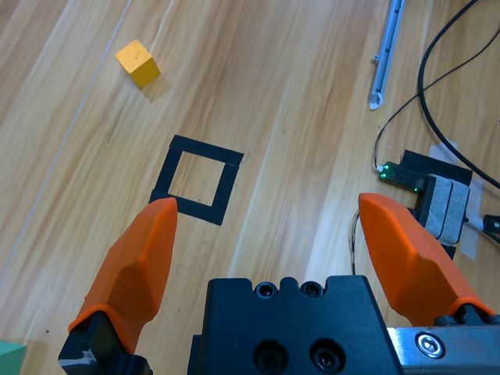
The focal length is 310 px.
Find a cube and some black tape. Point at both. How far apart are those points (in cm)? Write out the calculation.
Cube: at (134, 58), depth ≈ 41.8 cm
Black tape: at (212, 214), depth ≈ 40.0 cm
Gap across the image ≈ 23.9 cm
Depth gap = 41.8 - 40.0 = 1.8 cm
Distance = √(gap across the image² + depth gap²) = √(23.9² + 1.8²) = 24.0 cm
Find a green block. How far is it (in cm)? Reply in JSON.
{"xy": [12, 351], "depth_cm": 35.7}
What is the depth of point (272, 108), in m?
0.430
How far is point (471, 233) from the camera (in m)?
0.372
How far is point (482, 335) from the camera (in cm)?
6.9
